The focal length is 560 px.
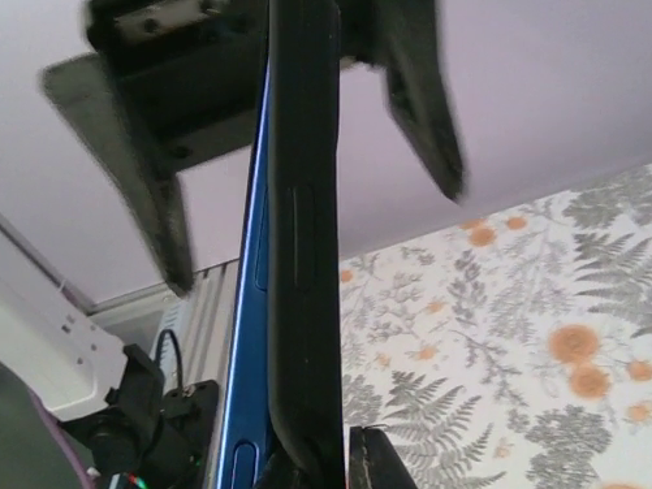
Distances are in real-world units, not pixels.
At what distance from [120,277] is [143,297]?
1.78 inches

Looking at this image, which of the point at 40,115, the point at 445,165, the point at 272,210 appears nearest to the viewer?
the point at 272,210

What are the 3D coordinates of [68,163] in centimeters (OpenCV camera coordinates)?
(-32.0, -10.1, 69.4)

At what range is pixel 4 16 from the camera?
0.59 m

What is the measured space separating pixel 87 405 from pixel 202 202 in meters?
0.35

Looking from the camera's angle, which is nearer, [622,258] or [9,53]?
[622,258]

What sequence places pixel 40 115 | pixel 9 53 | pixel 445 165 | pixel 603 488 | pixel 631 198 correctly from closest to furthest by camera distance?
pixel 445 165, pixel 603 488, pixel 631 198, pixel 9 53, pixel 40 115

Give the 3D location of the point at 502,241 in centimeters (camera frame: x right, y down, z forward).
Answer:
(19.0, -0.3, 60.3)

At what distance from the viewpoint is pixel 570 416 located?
0.43m

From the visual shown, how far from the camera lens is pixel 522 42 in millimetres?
583

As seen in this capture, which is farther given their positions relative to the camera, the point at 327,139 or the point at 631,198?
the point at 631,198

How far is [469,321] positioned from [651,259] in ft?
0.57

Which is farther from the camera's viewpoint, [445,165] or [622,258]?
[622,258]

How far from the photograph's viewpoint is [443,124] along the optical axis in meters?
0.17

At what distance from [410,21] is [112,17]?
0.10m

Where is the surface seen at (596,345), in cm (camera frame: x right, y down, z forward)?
(22.8, 8.5, 46.8)

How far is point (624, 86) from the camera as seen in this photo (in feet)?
2.00

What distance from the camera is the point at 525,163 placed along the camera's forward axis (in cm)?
67.3

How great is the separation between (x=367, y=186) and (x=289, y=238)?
2.041ft

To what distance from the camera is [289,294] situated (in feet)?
0.28

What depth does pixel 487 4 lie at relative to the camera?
562 mm

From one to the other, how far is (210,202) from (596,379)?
49.4 centimetres

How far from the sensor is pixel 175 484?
0.52 m
